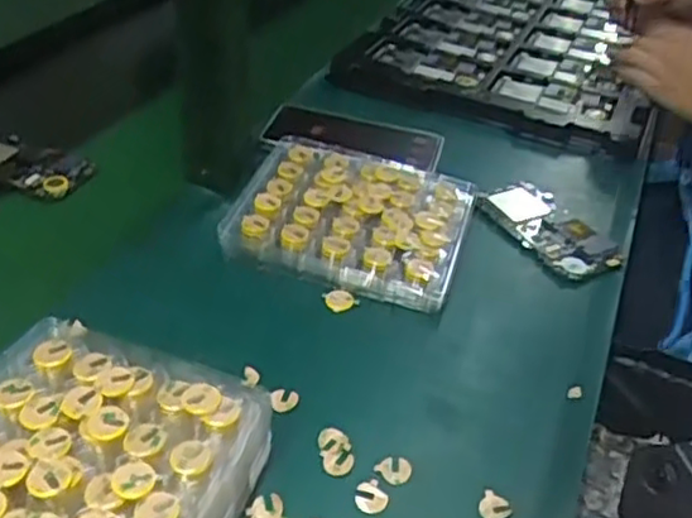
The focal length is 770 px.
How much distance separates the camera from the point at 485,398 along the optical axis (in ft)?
1.619

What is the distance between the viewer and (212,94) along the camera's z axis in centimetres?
63.1

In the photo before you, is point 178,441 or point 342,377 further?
point 342,377

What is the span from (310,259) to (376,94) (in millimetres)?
316

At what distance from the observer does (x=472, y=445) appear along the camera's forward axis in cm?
46.4

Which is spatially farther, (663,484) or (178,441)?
(178,441)

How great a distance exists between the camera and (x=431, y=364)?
0.509 m

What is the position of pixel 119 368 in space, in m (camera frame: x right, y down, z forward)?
(-0.120, 0.058, 0.407)

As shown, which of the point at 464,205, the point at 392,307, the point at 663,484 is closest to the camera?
the point at 663,484

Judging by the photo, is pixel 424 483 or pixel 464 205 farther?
pixel 464 205

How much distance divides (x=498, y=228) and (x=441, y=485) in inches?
10.09

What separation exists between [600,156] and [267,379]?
0.424 m

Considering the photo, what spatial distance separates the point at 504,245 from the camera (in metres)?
0.612

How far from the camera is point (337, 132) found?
28.73 inches

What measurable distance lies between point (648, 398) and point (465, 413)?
13.11 inches

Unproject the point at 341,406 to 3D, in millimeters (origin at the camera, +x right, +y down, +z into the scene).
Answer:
(-3, 90, 473)

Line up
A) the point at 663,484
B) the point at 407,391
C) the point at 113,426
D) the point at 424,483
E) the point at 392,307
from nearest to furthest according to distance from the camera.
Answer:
1. the point at 663,484
2. the point at 113,426
3. the point at 424,483
4. the point at 407,391
5. the point at 392,307

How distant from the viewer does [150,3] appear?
610mm

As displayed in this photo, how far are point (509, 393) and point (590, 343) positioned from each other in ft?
0.257

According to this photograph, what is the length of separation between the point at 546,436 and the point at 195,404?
0.219 meters

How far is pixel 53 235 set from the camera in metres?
0.613

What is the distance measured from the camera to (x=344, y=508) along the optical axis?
1.375ft

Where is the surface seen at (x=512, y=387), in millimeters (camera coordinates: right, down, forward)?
(107, 83, 503)
